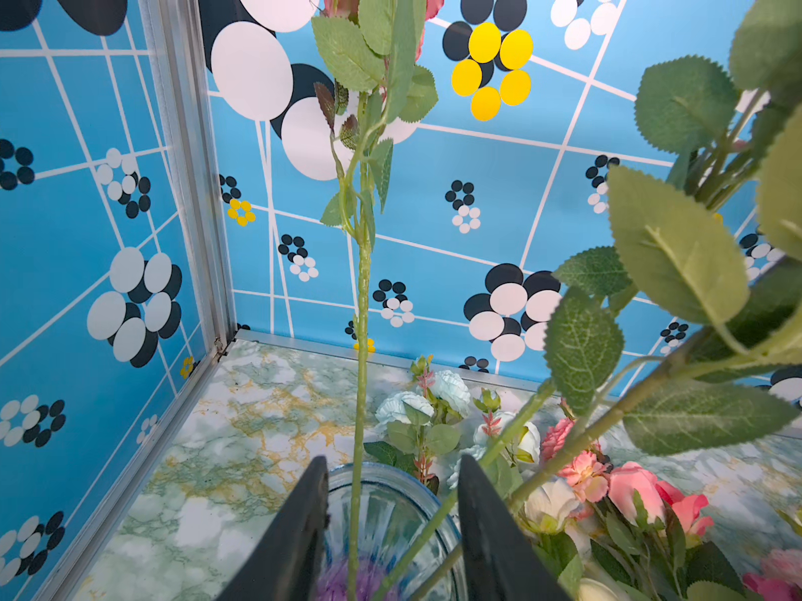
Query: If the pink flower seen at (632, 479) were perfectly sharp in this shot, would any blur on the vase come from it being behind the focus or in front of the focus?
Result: In front of the focus
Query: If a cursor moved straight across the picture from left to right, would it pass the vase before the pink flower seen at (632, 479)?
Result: Yes
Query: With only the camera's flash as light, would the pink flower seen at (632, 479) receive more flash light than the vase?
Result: No
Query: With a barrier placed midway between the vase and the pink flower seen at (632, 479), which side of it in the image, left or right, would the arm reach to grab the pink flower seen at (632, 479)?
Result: Right
